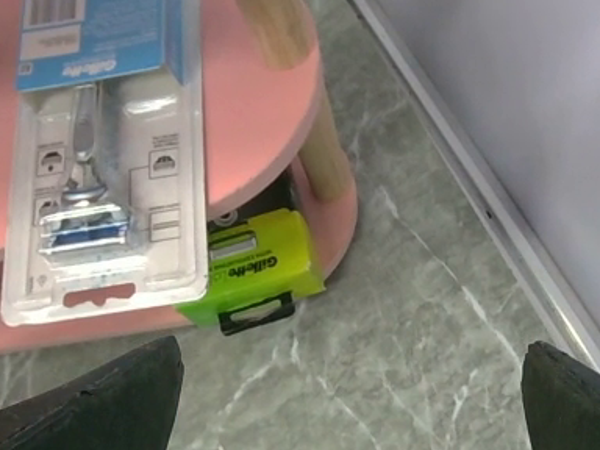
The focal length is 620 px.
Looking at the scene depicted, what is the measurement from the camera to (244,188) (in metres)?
0.316

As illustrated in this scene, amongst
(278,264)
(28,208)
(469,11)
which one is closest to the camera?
(28,208)

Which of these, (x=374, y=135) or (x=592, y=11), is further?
(x=374, y=135)

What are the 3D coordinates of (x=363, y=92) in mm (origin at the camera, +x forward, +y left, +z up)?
(557, -57, 117)

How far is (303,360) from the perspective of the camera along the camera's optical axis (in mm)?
469

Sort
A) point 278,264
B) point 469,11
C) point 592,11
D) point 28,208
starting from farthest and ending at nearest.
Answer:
point 469,11
point 278,264
point 28,208
point 592,11

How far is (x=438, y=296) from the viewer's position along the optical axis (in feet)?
1.538

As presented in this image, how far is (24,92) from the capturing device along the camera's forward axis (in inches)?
13.64

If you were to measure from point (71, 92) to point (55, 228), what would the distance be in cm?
7.6

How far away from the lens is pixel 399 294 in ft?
1.560

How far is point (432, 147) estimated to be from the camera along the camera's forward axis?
522 mm

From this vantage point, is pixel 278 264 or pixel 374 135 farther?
pixel 374 135

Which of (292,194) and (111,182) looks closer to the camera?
(111,182)

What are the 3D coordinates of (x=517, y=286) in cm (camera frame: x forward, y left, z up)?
(45.9, -16.9, -4.7)

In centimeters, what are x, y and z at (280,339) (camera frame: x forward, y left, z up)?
(48.0, 1.5, -9.0)

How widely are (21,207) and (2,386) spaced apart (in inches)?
9.64

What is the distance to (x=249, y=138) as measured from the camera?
1.064 ft

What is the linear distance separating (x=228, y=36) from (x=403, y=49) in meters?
0.280

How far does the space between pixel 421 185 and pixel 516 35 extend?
0.494 feet

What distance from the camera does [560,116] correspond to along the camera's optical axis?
15.16 inches

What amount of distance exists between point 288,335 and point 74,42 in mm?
251

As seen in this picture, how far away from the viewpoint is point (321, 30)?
59.4 centimetres

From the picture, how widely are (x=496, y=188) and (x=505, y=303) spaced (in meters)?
0.117
